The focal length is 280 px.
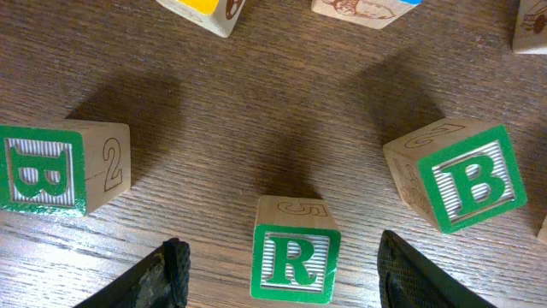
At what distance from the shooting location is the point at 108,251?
5.19 inches

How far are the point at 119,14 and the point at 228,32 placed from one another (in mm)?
47

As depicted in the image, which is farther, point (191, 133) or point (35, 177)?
point (191, 133)

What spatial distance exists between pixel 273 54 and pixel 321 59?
20 millimetres

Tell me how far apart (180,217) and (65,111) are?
0.224 ft

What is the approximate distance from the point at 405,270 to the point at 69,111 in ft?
0.46

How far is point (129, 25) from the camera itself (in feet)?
0.37

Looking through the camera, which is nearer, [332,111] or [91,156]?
[91,156]

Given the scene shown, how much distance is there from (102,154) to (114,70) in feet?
0.13

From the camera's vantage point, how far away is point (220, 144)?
0.12 meters

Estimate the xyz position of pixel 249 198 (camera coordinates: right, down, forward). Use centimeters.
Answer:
(-1.1, 2.0, 12.6)

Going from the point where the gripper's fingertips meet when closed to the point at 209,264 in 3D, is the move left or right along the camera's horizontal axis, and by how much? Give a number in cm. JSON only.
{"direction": "left", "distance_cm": 3.0}

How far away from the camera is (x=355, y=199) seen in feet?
0.41

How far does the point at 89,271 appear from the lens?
134mm

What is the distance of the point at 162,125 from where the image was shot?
120mm

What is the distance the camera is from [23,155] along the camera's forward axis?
0.300 ft

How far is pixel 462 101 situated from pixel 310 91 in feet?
0.21

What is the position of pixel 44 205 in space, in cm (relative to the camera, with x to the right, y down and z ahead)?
(-7.9, 1.8, 9.5)

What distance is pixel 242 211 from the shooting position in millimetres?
127

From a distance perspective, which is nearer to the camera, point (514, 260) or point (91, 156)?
point (91, 156)

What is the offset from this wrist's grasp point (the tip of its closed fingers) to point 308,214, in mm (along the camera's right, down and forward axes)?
(14, -11, 11)

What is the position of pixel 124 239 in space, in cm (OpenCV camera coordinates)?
(-7.1, 4.0, 13.1)

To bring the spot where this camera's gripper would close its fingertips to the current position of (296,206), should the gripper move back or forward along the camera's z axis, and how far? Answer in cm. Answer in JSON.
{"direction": "forward", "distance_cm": 1.8}

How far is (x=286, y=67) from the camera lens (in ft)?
0.38

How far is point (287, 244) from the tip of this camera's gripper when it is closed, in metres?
0.006
